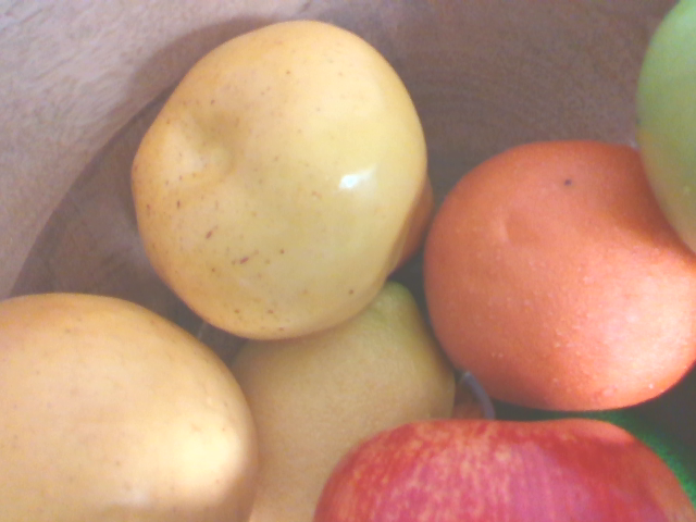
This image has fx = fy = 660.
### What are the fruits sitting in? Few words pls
A wooden bowl

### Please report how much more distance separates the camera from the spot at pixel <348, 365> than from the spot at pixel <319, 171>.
Around 2.1 centimeters.

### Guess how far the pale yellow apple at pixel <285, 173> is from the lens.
Around 13.0 centimeters.

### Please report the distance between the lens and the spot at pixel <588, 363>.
Around 12.9 centimeters.

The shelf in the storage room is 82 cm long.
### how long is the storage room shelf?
82 cm

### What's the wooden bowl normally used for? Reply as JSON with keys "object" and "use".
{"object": "wooden bowl", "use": "holding or serving food"}

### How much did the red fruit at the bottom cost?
Can't tell from the photo.

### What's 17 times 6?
17 times 6 is 102.

